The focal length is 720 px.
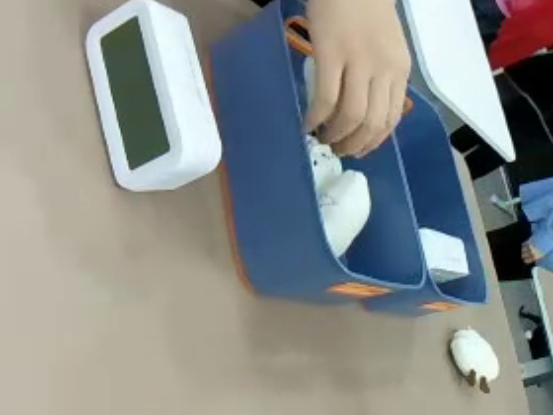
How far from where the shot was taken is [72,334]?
0.444 metres

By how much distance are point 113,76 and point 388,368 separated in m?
0.449

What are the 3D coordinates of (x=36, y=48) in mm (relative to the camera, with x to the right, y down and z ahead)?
(-176, -115, 494)

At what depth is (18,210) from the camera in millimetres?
441

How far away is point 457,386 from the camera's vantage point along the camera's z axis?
0.922 m

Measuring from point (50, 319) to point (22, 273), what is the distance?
0.033 metres

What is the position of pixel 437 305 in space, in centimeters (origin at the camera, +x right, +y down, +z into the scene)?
(18.1, 11.1, 79.2)

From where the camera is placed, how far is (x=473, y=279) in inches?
34.72

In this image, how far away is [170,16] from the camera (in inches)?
20.66

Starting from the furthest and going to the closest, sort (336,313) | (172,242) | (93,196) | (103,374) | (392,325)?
1. (392,325)
2. (336,313)
3. (172,242)
4. (93,196)
5. (103,374)

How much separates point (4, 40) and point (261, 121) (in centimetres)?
23.4

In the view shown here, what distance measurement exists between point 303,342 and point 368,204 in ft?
0.490

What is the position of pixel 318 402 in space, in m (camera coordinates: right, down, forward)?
(0.037, 0.179, 0.645)

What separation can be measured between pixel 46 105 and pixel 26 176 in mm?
61

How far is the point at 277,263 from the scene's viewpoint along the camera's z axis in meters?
0.588

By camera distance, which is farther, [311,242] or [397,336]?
[397,336]

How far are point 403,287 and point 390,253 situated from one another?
0.088m

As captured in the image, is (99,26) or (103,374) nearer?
(103,374)

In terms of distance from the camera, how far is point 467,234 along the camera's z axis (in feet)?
2.950

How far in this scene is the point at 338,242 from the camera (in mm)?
655

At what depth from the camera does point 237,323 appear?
58.9cm

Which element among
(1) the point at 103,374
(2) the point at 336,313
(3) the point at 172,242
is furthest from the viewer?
(2) the point at 336,313

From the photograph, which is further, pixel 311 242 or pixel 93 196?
pixel 311 242
